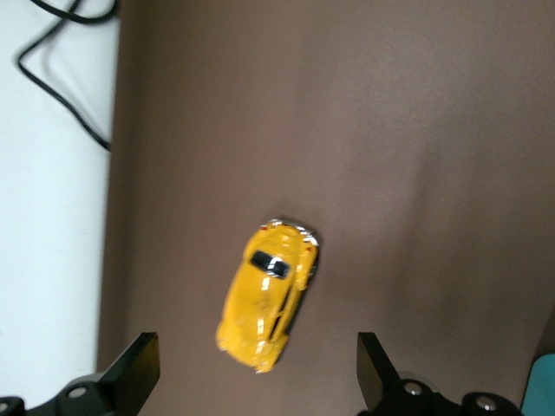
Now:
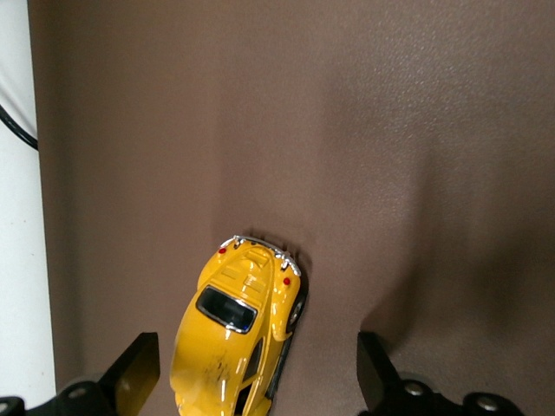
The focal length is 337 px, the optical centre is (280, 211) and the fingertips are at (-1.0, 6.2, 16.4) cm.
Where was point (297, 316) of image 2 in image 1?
[312, 275]
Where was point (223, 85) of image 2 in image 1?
[268, 109]
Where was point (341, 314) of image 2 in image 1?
[342, 274]
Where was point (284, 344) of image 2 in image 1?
[301, 294]
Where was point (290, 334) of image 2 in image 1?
[307, 286]
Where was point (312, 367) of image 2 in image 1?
[319, 311]
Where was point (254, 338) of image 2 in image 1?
[287, 284]
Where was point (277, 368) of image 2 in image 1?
[294, 313]
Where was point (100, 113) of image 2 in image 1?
[169, 127]
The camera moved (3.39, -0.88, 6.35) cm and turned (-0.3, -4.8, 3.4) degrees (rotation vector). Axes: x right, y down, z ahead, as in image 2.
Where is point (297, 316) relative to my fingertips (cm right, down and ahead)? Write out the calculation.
Same point in image 1: (312, 275)
Lens distortion: small
Corrected for the turn = (312, 275) rotated by (0.3, 4.8, -3.4) degrees = (344, 271)
Parallax in x = 344 - 297 = 47 px
Pixels from centre = 344 - 280 = 64 px
Depth = (focal length · move right - pixels from centre · move ahead) / parallax = (337 · 3.39 - 64 · 6.35) / 47 = (1142.43 - 406.4) / 47 = 736.03 / 47 = 15.7 cm
Right of the camera = (x - centre x) · depth / focal length = (297 - 280) · 15.7 / 337 = 0.8 cm
Down from the camera = (y - centre y) · depth / focal length = (316 - 211) · 15.7 / 337 = 4.9 cm
From the fingertips = (right, down, depth) - fingertips = (0.8, 4.9, 15.7) - (-1.0, 6.2, 16.4) = (1.8, -1.3, -0.7) cm
Is that point where the fingertips would close? maybe
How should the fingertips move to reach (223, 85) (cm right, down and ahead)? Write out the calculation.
Same point in image 1: (268, 109)
Lens distortion: small
Corrected for the turn = (268, 109) rotated by (0.3, 4.8, -3.4) degrees = (290, 107)
Parallax in x = 290 - 223 = 67 px
Pixels from centre = 290 - 280 = 10 px
Depth = (focal length · move right - pixels from centre · move ahead) / parallax = (337 · 3.39 - 10 · 6.35) / 67 = (1142.43 - 63.5) / 67 = 1078.93 / 67 = 16.1 cm
Right of the camera = (x - centre x) · depth / focal length = (223 - 280) · 16.1 / 337 = -2.7 cm
Down from the camera = (y - centre y) · depth / focal length = (85 - 211) · 16.1 / 337 = -6.0 cm
From the fingertips = (right, down, depth) - fingertips = (-2.7, -6.0, 16.1) - (-1.0, 6.2, 16.4) = (-1.7, -12.2, -0.3) cm
Is that point where the fingertips would close? no
